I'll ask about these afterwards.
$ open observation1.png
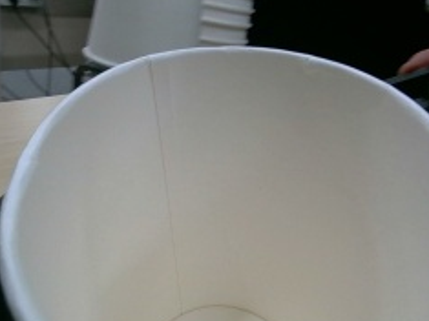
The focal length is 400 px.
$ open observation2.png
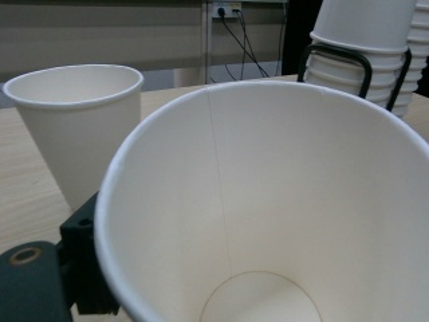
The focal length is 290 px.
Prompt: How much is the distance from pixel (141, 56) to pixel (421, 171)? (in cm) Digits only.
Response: 170.8

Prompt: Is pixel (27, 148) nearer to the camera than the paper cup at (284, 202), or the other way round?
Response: paper cup at (284, 202)

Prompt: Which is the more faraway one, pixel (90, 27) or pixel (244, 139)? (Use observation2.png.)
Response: pixel (90, 27)

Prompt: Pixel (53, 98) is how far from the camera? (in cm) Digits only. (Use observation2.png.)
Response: 24.4

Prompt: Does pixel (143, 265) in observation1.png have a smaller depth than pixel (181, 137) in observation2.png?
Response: No

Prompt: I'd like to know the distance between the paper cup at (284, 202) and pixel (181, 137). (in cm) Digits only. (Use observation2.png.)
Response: 5.5

